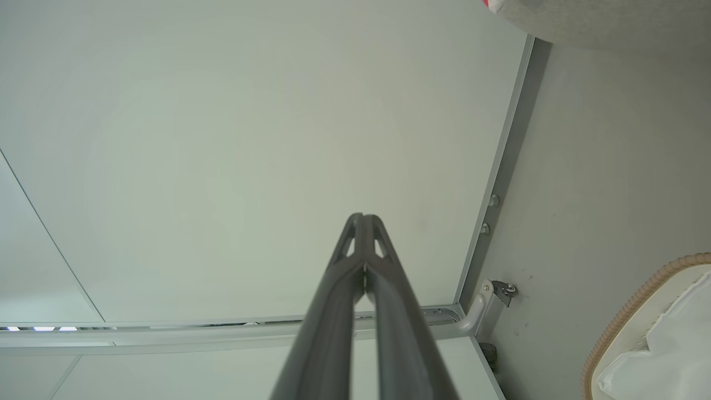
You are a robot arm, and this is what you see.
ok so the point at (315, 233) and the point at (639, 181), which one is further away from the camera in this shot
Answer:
The point at (315, 233), it's more distant.
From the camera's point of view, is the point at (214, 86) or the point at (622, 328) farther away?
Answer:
The point at (214, 86) is more distant.
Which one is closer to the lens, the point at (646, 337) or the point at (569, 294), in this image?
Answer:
Closer: the point at (646, 337)
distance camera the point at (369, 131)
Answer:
That's 0.63 m.
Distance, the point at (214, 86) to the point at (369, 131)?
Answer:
I'd say 0.34 m.
